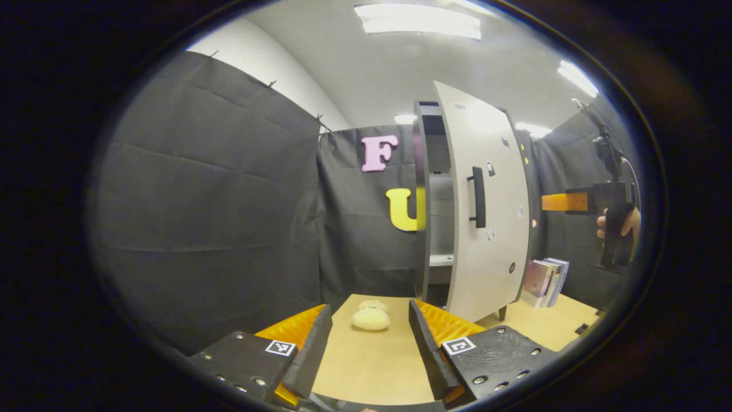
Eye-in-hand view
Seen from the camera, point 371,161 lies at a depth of 1.353 m.
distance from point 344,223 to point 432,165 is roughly 0.701 m
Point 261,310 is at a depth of 0.667 m.
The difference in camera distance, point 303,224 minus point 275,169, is 0.194 m.
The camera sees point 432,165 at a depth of 0.841 m.
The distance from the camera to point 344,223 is 1.216 m.
